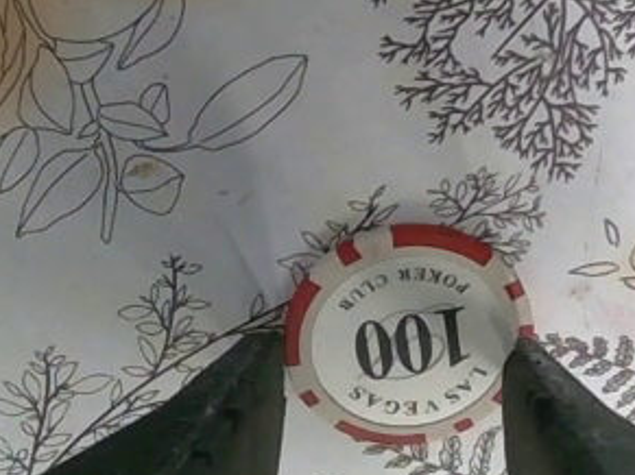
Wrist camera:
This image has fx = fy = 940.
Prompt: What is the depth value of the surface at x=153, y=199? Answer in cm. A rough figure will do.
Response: That's 14 cm.

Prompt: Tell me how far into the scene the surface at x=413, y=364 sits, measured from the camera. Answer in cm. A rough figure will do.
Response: About 15 cm from the camera.

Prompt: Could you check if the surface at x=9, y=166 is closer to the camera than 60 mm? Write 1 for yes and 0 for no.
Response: 0

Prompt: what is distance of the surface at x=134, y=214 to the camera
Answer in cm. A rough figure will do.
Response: The camera is 14 cm from the surface at x=134, y=214.

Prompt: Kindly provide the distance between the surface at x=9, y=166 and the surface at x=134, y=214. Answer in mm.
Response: About 19 mm apart.

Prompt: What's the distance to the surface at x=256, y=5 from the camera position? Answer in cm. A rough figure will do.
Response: Depth: 13 cm.

